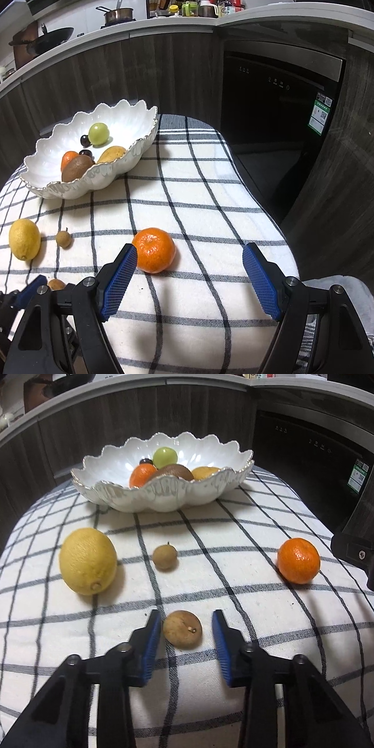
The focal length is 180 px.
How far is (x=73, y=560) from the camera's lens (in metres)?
0.11

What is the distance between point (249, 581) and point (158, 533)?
4.52 inches

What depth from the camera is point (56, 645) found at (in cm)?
10.9

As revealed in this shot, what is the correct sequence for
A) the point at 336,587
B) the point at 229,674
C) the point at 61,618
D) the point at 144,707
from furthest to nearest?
the point at 336,587, the point at 61,618, the point at 144,707, the point at 229,674

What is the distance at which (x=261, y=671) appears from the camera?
0.192ft

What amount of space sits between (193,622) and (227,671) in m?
0.04

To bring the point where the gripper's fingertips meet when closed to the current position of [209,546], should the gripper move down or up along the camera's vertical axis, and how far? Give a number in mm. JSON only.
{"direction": "up", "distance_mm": 56}

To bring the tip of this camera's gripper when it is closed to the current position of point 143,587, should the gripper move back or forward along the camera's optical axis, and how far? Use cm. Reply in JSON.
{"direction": "forward", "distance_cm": 2.5}

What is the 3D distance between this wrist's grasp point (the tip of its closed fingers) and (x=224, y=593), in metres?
0.04

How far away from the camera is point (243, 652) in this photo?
0.236 feet

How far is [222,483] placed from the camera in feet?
0.58

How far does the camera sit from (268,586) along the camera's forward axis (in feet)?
0.50

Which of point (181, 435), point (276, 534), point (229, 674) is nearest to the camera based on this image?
point (229, 674)

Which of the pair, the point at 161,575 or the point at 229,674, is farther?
the point at 161,575

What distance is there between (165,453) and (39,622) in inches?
12.59

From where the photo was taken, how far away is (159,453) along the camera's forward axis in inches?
11.08

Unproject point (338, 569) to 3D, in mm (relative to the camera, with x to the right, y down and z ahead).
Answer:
(195, 7, 165)

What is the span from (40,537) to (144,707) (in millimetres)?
274

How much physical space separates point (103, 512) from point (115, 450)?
0.17 meters

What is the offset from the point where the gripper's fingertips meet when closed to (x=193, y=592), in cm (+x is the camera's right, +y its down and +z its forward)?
(0.6, -1.5, 2.2)

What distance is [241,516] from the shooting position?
226 mm

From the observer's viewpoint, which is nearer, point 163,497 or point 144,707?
point 144,707

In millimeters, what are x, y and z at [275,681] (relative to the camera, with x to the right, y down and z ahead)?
(41, 55, 60)

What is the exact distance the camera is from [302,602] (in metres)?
0.14

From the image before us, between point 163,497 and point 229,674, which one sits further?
point 163,497

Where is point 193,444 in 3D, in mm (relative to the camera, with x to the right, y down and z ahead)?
(13, -253, 323)

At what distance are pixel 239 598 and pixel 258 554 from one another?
0.06 meters
